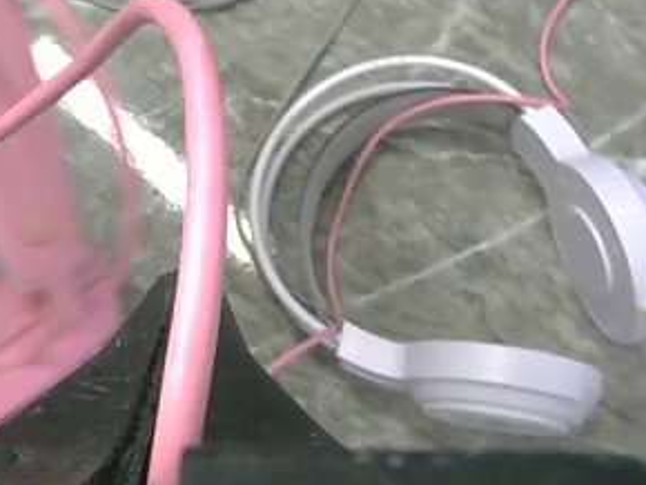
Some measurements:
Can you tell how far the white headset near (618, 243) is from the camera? Looks like 0.441 meters.
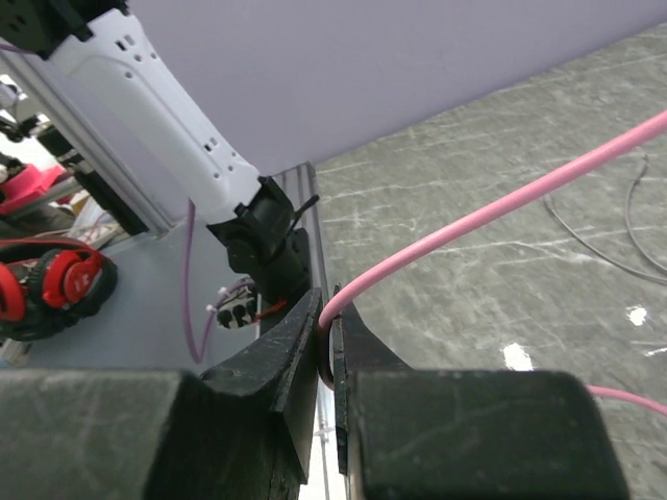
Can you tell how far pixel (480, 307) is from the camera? Looks like 0.414 meters.
